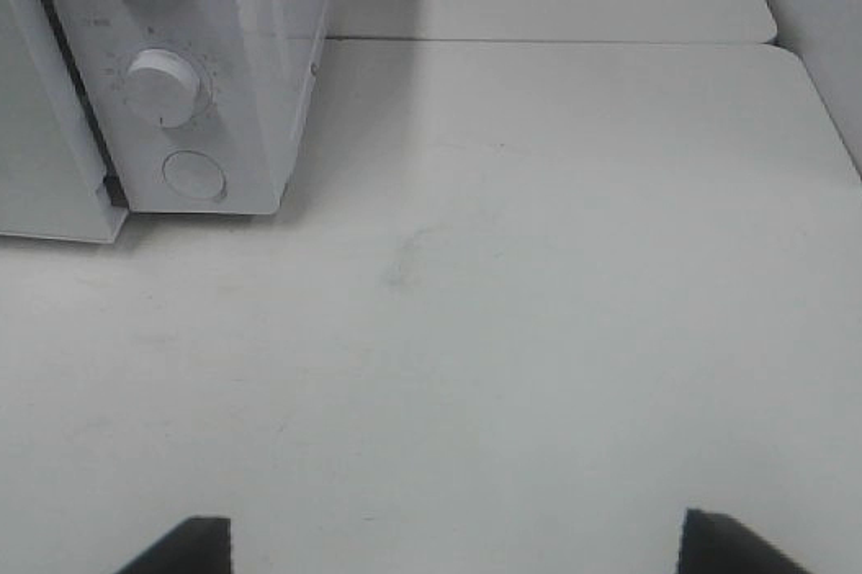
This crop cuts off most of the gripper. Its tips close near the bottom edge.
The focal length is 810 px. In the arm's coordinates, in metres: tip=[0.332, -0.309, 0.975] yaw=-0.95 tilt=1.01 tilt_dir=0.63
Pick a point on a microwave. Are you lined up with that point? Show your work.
Microwave: at (242, 80)
Going straight down, the gripper lands: below the picture
Offset right in the picture ~ -0.109 m
Offset up in the picture ~ 0.341 m
Picture right, in the arm's axes = (cos(yaw), sin(yaw)) = (cos(-0.95), sin(-0.95)) = (0.582, -0.813)
Picture up, in the arm's axes = (-sin(yaw), cos(yaw)) = (0.813, 0.582)
Move = offset right * picture right + offset up * picture up = -0.109 * (0.582, -0.813) + 0.341 * (0.813, 0.582) = (0.214, 0.287) m
New position = tip + move = (0.332, -0.309) + (0.214, 0.287) = (0.546, -0.022) m
Distance to move = sqrt(0.214**2 + 0.287**2) = 0.358 m
Lined up (within 0.02 m)? 0.358 >= 0.02, so no
